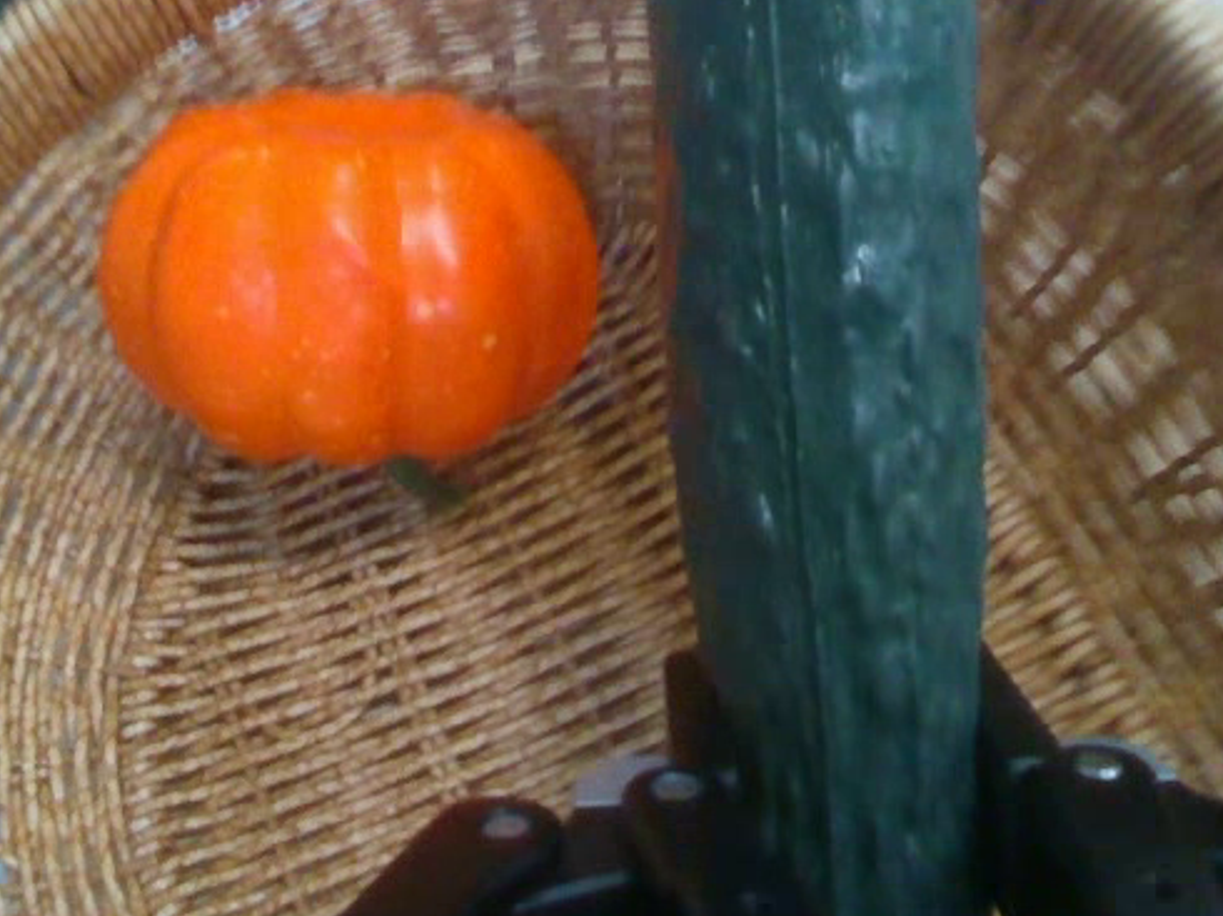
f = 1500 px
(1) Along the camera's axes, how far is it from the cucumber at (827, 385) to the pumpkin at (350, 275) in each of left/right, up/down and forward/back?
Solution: Left by 2.2 in, then up by 0.9 in, then forward by 3.3 in
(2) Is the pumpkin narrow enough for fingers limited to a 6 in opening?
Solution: Yes
